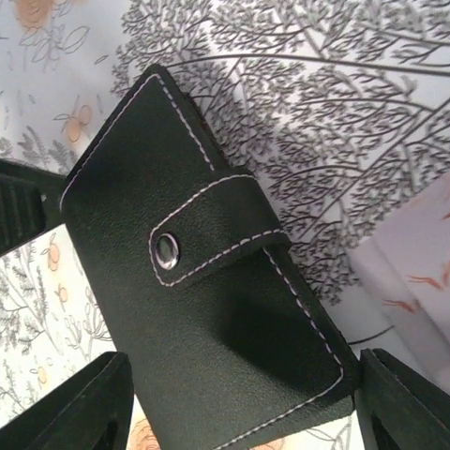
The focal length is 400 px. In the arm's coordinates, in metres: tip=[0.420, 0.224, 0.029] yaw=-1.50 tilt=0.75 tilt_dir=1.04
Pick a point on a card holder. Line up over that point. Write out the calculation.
Card holder: at (223, 330)
Spot straight below the gripper: (259, 366)
Gap right in the picture ≈ -0.012 m
Gap up in the picture ≈ 0.007 m
Picture right, in the arm's axes = (cos(yaw), sin(yaw)) = (cos(-1.50), sin(-1.50)) = (0.071, -0.997)
Picture up, in the arm's axes = (-sin(yaw), cos(yaw)) = (0.997, 0.071)
Move = gap right × picture right + gap up × picture up = -0.012 × (0.071, -0.997) + 0.007 × (0.997, 0.071) = (0.006, 0.012) m
Goal = tip + move = (0.420, 0.224) + (0.006, 0.012) = (0.426, 0.236) m
Length of the move = √(0.006² + 0.012²) = 0.013 m
Lined up to begin with (within 0.02 m)? 0.013 < 0.02, so yes
